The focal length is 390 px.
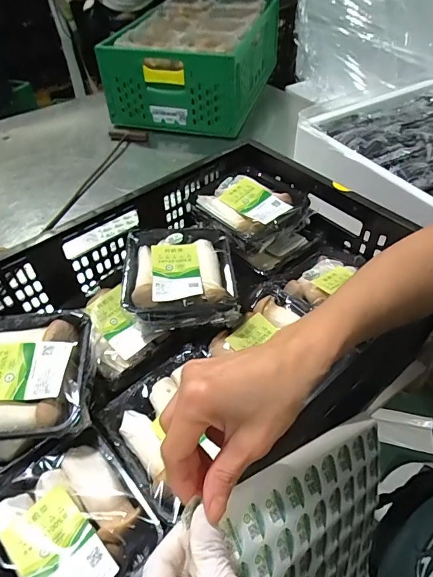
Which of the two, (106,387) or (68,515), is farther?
(106,387)

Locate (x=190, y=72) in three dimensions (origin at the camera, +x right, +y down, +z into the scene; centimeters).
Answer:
(-6.6, -54.8, 100.2)

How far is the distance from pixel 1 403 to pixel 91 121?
1044 millimetres

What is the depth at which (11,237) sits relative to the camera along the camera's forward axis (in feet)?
2.804

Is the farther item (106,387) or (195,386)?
(106,387)

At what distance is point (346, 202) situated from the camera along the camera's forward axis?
54.8 centimetres

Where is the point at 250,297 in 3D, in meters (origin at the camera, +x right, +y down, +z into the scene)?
(0.045, 0.012, 0.524)

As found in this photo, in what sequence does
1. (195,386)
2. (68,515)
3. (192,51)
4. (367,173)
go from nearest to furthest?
(195,386), (68,515), (367,173), (192,51)

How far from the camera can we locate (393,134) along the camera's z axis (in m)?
0.737

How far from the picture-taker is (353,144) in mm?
723

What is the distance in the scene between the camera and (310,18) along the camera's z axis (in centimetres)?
126.2

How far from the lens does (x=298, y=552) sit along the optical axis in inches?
11.20

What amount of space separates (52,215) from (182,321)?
579mm

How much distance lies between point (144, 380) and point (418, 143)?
63.7cm

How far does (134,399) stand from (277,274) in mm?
258

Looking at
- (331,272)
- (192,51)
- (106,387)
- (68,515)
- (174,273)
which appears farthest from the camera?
(192,51)

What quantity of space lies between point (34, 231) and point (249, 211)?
20.72 inches

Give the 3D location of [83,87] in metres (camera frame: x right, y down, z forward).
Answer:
(-0.714, -1.082, 2.126)

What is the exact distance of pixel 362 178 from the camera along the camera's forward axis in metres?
0.658

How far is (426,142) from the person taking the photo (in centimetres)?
71.4

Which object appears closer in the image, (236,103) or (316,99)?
(236,103)

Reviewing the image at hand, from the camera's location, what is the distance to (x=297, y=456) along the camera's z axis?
30.9cm

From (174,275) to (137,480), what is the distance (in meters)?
0.236
